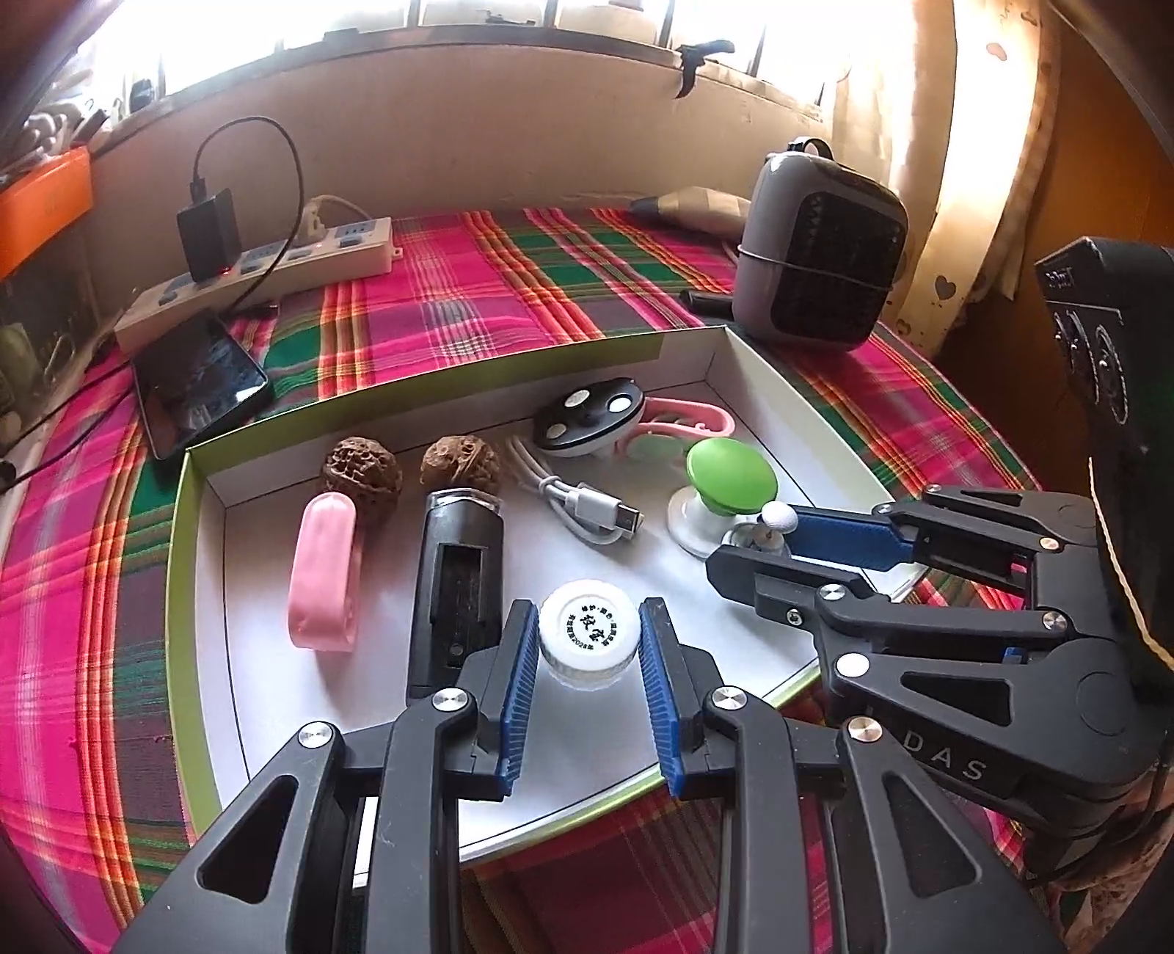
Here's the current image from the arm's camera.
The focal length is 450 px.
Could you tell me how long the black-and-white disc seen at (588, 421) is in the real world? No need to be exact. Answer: 5 centimetres
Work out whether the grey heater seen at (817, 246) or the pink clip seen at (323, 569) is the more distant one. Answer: the grey heater
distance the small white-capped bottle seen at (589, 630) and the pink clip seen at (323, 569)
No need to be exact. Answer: 8 centimetres
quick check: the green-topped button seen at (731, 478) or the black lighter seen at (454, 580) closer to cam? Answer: the black lighter
